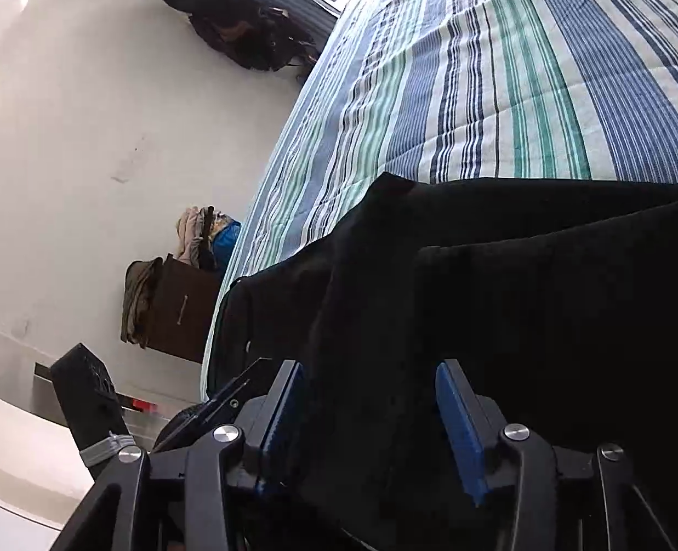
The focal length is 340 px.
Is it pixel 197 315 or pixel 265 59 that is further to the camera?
pixel 265 59

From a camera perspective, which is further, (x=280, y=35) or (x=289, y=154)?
(x=280, y=35)

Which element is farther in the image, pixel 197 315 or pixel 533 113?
pixel 197 315

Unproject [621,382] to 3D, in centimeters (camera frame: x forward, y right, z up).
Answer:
(9.2, 11.0, -4.2)

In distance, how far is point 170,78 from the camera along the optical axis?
1.766m

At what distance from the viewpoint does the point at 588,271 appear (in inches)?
4.66

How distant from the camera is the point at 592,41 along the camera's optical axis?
0.519 ft

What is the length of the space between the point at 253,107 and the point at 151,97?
74.3cm

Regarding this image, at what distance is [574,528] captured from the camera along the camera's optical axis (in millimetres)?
47

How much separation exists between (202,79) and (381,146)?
2216 mm

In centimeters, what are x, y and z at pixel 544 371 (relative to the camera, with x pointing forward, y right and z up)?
(12.2, 8.9, -4.2)

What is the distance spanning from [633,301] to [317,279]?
9.44 inches

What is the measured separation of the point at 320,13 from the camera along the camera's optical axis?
1.982 metres

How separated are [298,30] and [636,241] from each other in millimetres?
2501

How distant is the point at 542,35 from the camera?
204 mm

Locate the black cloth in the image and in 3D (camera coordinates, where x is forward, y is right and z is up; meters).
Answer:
[581, 317], at (0.116, 0.103, -0.017)

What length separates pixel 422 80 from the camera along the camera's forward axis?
1.097 ft

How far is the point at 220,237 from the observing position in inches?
62.30
